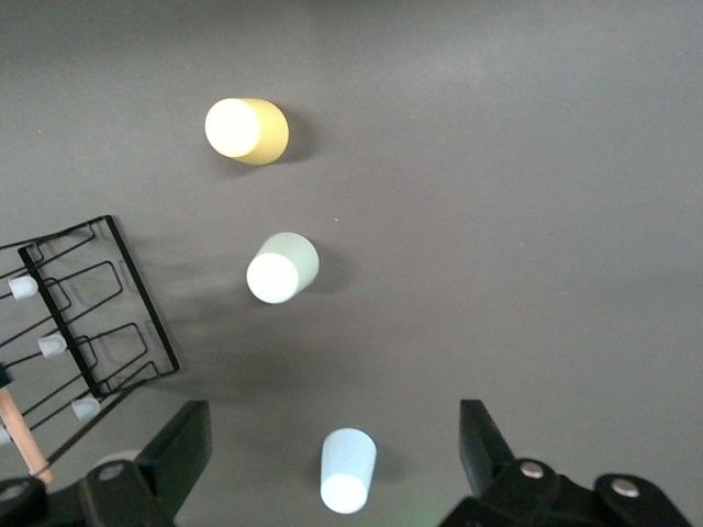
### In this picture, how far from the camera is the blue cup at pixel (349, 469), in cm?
52.5 centimetres.

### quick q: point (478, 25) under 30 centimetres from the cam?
No.

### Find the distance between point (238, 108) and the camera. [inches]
16.4 inches.

